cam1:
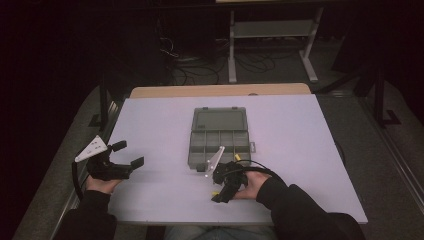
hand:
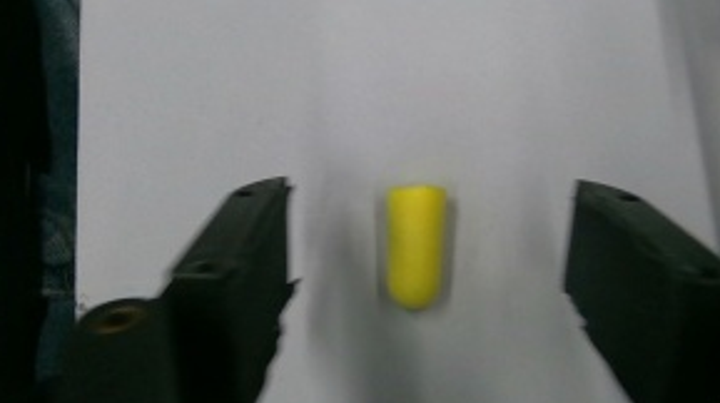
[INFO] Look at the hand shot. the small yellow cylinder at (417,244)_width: 11 mm
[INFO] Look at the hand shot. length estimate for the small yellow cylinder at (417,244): 25 mm
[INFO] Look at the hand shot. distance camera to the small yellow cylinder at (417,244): 109 mm
